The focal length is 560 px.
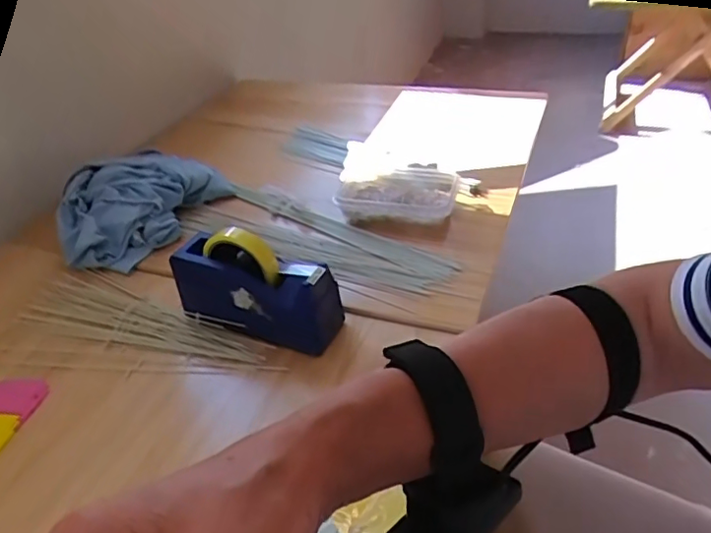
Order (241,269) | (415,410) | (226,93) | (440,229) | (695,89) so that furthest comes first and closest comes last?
(695,89)
(226,93)
(440,229)
(241,269)
(415,410)

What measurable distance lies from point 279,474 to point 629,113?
79.81 inches

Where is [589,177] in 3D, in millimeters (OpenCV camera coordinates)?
(801, -305, 1902)

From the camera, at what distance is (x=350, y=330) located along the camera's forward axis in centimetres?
68.4

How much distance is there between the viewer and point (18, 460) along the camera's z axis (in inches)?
22.28

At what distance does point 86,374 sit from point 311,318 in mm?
278

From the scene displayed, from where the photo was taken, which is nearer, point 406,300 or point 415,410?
point 415,410

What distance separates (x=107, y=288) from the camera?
0.781 m

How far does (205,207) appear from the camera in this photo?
91.8 cm

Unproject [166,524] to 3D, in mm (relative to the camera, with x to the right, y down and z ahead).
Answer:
(-59, 81, 175)

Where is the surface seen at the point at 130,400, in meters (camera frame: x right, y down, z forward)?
(-0.256, 0.153, 0.631)

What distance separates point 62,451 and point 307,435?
485mm

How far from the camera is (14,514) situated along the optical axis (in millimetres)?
517

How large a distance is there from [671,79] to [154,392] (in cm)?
193.0

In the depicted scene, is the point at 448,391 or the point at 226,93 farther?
the point at 226,93

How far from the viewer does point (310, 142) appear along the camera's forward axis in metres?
1.064

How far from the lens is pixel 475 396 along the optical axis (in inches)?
10.09

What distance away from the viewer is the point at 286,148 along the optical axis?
3.586ft

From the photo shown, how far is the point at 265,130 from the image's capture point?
45.42 inches

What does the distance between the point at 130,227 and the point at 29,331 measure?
0.672 feet

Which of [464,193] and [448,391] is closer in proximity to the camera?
[448,391]

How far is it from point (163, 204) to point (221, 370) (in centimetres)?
34.5

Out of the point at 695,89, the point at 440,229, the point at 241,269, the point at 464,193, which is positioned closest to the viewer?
the point at 241,269
